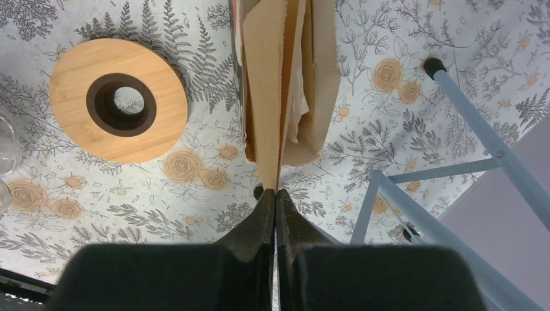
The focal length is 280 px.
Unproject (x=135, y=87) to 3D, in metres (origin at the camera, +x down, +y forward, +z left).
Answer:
(-0.068, 0.265, 0.135)

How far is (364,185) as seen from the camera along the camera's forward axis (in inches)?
15.53

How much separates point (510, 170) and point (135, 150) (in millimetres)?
335

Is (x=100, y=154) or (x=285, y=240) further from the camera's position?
(x=100, y=154)

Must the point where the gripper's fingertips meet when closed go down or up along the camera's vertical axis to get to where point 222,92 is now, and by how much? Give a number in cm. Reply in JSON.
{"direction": "up", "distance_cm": 9.0}

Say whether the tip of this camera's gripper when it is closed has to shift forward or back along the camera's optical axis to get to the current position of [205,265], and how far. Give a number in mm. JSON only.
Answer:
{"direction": "back", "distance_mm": 117}

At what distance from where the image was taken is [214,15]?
273 mm

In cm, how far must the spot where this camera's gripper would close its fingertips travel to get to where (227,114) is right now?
18.7

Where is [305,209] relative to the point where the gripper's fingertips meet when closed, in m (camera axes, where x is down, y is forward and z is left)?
(0.053, 0.241, -0.039)

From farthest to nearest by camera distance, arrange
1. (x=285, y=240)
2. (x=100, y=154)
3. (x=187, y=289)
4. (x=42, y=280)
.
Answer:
(x=42, y=280) > (x=100, y=154) > (x=285, y=240) > (x=187, y=289)

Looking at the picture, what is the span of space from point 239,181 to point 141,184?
4.54 inches

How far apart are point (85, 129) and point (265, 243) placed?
268 millimetres

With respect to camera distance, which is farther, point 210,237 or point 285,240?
point 210,237

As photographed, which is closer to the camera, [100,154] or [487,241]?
[100,154]

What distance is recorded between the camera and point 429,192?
42.5cm

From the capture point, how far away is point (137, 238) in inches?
14.06

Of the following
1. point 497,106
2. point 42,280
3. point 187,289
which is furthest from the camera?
point 497,106

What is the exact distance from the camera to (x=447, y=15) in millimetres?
318

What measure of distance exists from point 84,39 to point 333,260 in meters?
0.32

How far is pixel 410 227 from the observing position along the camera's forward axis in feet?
1.46

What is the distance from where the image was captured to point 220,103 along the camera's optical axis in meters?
0.31

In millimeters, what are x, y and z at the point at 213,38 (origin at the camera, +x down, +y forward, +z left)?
(-121, 281, 65)

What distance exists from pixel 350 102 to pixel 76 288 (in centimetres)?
33.7

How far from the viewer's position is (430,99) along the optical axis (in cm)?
35.9

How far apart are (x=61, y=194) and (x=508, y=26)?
0.56 meters

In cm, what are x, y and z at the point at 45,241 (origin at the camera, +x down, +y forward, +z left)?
(10.0, 33.4, 27.9)

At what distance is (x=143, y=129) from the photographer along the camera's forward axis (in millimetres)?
278
